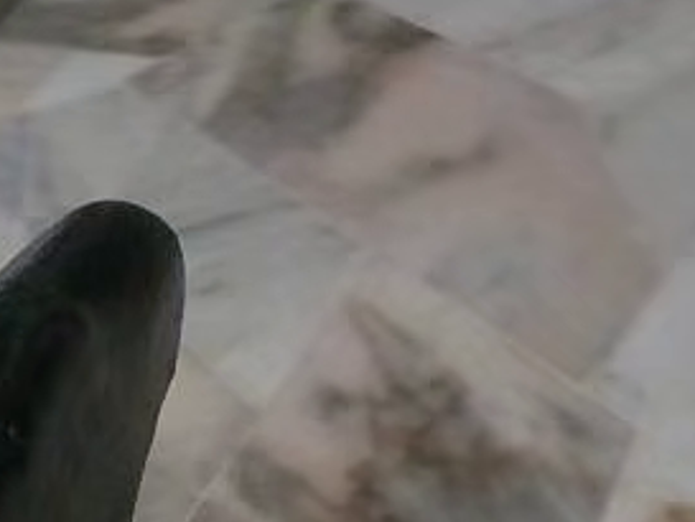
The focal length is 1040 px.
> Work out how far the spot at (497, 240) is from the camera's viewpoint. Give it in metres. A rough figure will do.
It's about 1.00 m away.
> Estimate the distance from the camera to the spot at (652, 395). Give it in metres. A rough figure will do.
0.86 m from the camera.
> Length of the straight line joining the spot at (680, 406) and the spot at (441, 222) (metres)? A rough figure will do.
Roughly 0.30 m in a straight line.
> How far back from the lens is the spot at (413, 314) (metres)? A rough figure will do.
Roughly 0.96 m.
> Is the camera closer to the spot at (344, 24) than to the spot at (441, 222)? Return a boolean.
false
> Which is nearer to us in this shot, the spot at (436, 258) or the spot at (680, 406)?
the spot at (680, 406)
